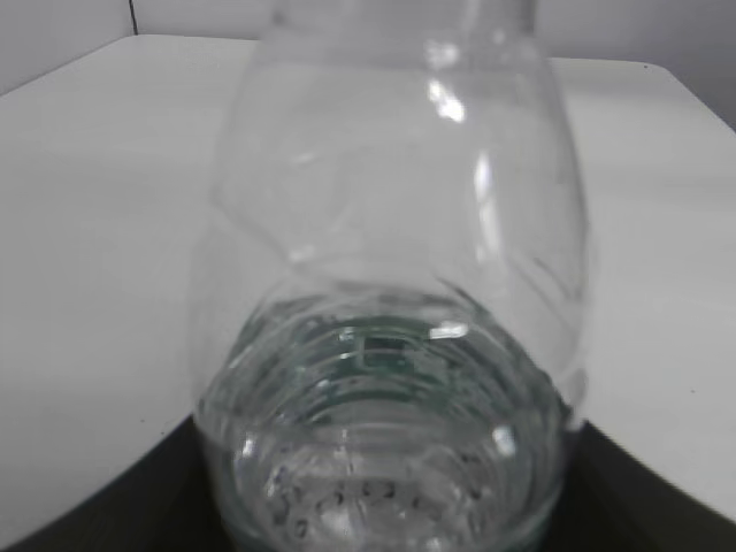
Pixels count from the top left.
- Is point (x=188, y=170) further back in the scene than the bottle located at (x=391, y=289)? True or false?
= true
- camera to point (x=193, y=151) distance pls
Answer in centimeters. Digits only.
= 40.2
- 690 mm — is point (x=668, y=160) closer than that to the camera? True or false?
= true
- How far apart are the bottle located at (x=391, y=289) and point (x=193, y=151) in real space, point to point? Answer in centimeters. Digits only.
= 20.4
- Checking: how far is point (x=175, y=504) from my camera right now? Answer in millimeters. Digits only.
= 79
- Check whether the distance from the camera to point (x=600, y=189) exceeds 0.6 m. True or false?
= false
